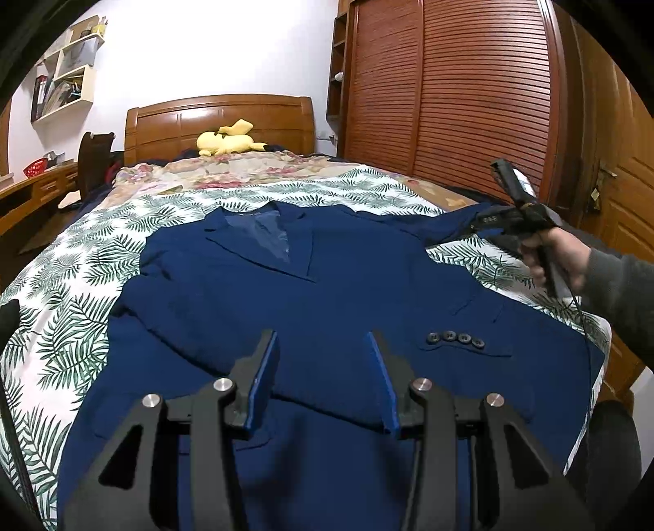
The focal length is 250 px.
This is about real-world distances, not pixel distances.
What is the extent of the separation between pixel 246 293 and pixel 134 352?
0.15m

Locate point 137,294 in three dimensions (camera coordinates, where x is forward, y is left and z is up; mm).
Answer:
(233, 218, -26)

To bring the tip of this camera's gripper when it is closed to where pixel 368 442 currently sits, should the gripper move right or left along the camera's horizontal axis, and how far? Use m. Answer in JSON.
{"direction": "right", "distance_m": 0.028}

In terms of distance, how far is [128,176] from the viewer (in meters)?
1.03

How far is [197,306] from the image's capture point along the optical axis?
0.24 metres

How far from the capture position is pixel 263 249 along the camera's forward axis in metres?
0.39

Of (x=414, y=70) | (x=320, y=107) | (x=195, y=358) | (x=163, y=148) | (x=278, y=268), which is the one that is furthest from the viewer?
(x=320, y=107)

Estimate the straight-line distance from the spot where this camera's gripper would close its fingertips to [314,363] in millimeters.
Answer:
78

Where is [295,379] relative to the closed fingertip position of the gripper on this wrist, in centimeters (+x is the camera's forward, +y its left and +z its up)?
(4.8, 2.2, -4.7)

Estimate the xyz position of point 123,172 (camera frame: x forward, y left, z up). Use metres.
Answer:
(1.029, 1.171, 0.583)

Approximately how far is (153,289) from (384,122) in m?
1.42

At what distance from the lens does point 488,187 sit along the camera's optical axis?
0.77 metres

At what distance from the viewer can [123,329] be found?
199mm

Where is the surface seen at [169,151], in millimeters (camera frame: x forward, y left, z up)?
(1338, 1062, 825)

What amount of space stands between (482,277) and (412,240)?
0.14 meters

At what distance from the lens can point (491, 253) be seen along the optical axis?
0.45m

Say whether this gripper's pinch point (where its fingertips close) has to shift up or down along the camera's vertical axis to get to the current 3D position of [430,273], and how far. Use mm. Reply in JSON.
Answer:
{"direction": "up", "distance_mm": 32}

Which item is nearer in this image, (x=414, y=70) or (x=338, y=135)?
(x=414, y=70)

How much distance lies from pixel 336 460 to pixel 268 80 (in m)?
2.18

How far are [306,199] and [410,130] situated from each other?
0.79m

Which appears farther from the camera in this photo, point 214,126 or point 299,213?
point 214,126

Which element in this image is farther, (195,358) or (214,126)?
(214,126)

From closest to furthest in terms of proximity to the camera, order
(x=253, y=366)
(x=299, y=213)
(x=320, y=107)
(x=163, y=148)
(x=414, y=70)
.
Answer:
(x=253, y=366)
(x=299, y=213)
(x=414, y=70)
(x=163, y=148)
(x=320, y=107)

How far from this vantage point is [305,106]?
1708 mm

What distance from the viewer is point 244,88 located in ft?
4.81

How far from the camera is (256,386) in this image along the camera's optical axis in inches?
3.02

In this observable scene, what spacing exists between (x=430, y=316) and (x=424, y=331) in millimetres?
29
